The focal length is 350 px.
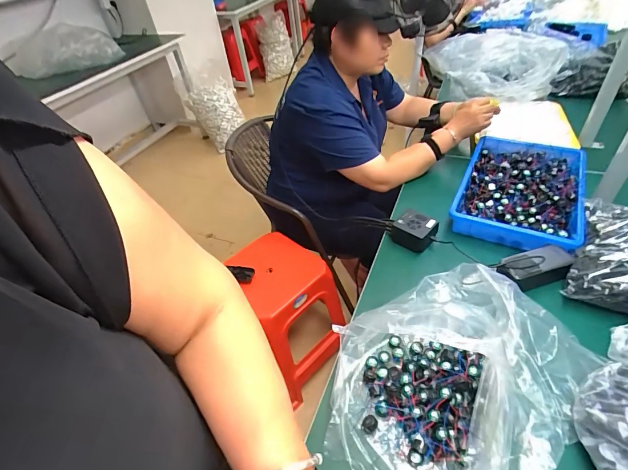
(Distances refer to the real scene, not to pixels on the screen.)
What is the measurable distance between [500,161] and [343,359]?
0.714m

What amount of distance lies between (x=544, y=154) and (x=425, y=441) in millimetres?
776

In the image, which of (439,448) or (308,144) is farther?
(308,144)

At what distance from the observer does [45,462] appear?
0.493ft

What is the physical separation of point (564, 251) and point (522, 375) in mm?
280

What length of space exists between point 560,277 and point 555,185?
0.268m

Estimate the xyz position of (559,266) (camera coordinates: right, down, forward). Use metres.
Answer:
(0.446, 0.057, 0.638)

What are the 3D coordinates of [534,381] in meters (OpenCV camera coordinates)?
(0.334, 0.222, 0.533)

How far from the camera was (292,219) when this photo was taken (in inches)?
47.56

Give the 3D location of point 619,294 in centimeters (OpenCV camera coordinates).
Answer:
(50.6, 9.9, 58.2)

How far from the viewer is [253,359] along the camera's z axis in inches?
10.93

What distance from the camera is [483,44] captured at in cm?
141.6

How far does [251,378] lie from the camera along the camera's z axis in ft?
0.880

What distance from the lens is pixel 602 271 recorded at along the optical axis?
23.72 inches

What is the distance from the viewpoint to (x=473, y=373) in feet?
1.739

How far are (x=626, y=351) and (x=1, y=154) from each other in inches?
22.04

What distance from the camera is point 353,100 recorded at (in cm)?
101.2

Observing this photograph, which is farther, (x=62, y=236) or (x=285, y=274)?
(x=285, y=274)

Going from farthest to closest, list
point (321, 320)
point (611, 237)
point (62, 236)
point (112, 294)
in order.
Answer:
point (321, 320) > point (611, 237) > point (112, 294) > point (62, 236)

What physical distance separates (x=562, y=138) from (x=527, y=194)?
14.26 inches

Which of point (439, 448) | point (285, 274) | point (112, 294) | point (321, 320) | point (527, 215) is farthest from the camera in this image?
point (321, 320)

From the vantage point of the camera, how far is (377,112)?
47.30 inches
